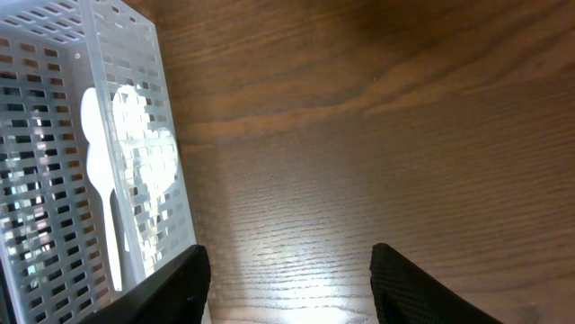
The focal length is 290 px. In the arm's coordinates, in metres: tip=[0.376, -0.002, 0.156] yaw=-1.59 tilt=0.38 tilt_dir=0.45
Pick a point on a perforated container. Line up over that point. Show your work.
Perforated container: pixel (78, 44)
Where the gripper would land: (319, 184)
Gap right in the picture ≈ -0.238 m
Gap up in the picture ≈ 0.131 m
Picture right, in the arm's axes = (cos(yaw), sin(yaw)) = (cos(-1.59), sin(-1.59)) = (-0.019, -1.000)
Picture up, in the arm's axes = (-sin(yaw), cos(yaw)) = (1.000, -0.019)
Move = gap right * picture right + gap up * picture up = -0.238 * (-0.019, -1.000) + 0.131 * (1.000, -0.019) = (0.136, 0.236) m
New position = tip + move = (0.376, -0.002) + (0.136, 0.236) = (0.512, 0.234) m
Length of the move = sqrt(0.136^2 + 0.236^2) = 0.272 m
Lined up before moving (within 0.02 m)? 0.272 >= 0.02, so no
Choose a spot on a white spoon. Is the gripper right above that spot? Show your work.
White spoon: pixel (99, 166)
Where the gripper would land: (319, 184)
Gap right in the picture ≈ -0.221 m
Gap up in the picture ≈ 0.011 m
Picture right, in the arm's axes = (cos(yaw), sin(yaw)) = (cos(-1.59), sin(-1.59)) = (-0.019, -1.000)
Picture up, in the arm's axes = (-sin(yaw), cos(yaw)) = (1.000, -0.019)
Move = gap right * picture right + gap up * picture up = -0.221 * (-0.019, -1.000) + 0.011 * (1.000, -0.019) = (0.015, 0.221) m
New position = tip + move = (0.376, -0.002) + (0.015, 0.221) = (0.391, 0.219) m
Length of the move = sqrt(0.015^2 + 0.221^2) = 0.222 m
Lined up (within 0.02 m)? 0.222 >= 0.02, so no
